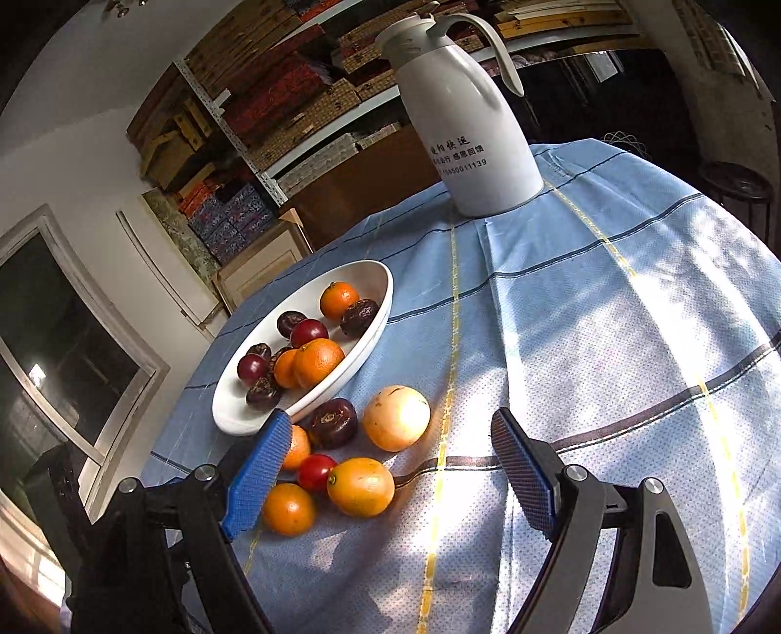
Of the white jug at pixel x=459, y=113 and the tan-yellow round fruit at pixel x=397, y=417, the more distant from the viewpoint is the white jug.
From where the picture was taken, the red fruit at pixel x=307, y=331 is about 29.4 cm away.
Measured across, the tan-yellow round fruit at pixel x=397, y=417 comes to 4.3 cm.
From where the picture was taken, the white plate at pixel x=372, y=280 is about 34.6 cm away.
